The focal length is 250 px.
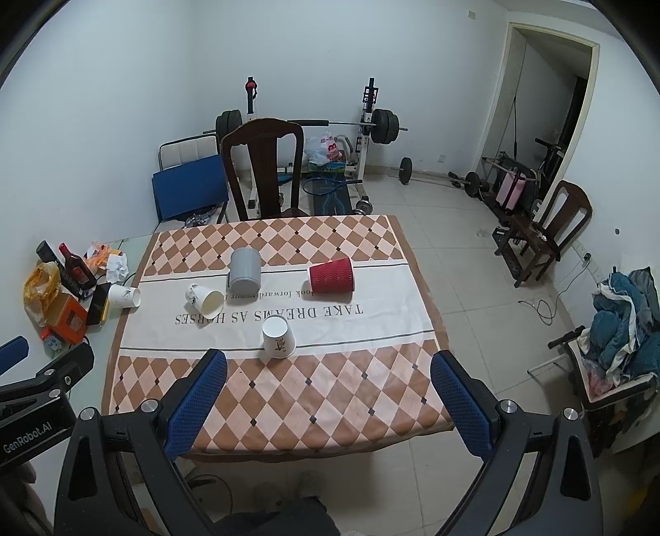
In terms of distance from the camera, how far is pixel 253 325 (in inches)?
21.72

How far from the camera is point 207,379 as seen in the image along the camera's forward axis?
9.5 centimetres

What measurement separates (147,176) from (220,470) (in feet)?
4.93

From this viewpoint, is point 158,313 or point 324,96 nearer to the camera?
point 158,313

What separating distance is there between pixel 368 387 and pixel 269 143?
1106 millimetres

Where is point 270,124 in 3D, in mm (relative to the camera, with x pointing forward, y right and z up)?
(997, -268, 723)

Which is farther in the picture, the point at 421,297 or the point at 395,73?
the point at 395,73

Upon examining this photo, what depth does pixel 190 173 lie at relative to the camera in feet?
3.81

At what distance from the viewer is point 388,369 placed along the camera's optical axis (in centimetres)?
50.1

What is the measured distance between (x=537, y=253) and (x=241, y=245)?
6.079 ft

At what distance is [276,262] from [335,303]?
0.20 meters

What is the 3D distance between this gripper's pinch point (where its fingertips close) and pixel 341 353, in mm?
410

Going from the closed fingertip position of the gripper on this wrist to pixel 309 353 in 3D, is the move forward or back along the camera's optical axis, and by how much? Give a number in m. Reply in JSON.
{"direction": "forward", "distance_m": 0.388}

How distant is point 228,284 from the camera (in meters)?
0.62

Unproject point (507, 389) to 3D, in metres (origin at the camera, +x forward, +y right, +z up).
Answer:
(1.080, 1.024, -0.625)

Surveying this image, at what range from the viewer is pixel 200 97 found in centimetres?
153.5

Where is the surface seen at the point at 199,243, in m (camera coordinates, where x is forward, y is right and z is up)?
(0.710, -0.402, 0.113)

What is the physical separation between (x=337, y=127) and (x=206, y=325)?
214.4 cm

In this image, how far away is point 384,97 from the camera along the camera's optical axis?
1.82 meters

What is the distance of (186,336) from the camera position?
1.692 ft

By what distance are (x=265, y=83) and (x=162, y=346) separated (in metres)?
2.12

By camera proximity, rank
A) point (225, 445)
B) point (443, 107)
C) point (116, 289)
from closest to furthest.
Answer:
point (225, 445) < point (116, 289) < point (443, 107)

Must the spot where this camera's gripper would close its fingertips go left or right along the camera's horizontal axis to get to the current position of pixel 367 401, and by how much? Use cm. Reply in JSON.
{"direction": "right", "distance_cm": 7.7}

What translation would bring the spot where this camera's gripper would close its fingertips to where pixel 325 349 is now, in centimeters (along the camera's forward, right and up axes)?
(39.6, -0.7, -11.1)

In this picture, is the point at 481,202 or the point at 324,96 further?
the point at 481,202

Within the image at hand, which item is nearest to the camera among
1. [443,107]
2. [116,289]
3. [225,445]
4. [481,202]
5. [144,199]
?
[225,445]

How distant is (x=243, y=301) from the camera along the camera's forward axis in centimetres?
59.1
